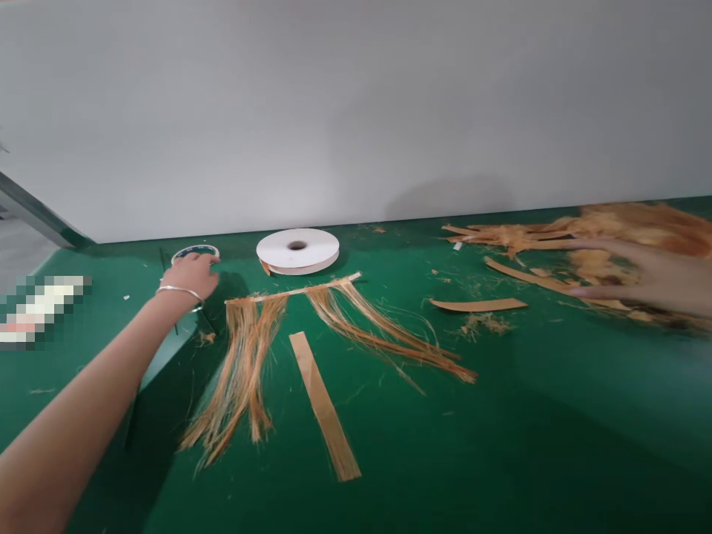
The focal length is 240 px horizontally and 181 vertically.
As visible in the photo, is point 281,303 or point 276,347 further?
point 281,303

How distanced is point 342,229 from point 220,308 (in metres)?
0.326

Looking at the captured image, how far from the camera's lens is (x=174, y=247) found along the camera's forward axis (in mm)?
429

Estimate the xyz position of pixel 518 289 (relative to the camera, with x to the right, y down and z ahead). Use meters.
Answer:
(0.219, 0.042, 0.414)

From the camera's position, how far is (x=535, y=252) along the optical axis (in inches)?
19.16

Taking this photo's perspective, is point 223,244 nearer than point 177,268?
No

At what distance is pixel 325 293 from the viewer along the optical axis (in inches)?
14.40

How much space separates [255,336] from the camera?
0.956 ft

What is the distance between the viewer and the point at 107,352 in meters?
0.173

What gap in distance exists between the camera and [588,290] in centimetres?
33.6

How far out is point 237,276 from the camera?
1.237 ft

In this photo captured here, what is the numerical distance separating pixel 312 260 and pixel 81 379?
1.111ft

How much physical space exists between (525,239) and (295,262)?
15.33 inches

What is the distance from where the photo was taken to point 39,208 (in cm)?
32.5

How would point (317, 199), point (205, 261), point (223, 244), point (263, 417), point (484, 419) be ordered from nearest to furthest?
1. point (263, 417)
2. point (484, 419)
3. point (205, 261)
4. point (223, 244)
5. point (317, 199)

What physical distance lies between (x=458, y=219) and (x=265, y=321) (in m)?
0.471

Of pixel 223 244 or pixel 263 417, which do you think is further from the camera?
pixel 223 244

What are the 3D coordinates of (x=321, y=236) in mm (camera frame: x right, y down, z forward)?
(-66, -75, 448)

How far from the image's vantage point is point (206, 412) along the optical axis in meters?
0.213

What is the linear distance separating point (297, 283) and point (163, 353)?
226mm

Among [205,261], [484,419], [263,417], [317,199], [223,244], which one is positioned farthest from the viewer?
[317,199]

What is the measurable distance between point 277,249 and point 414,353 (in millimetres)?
288

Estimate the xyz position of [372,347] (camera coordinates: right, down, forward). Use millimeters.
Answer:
(17, 128, 303)
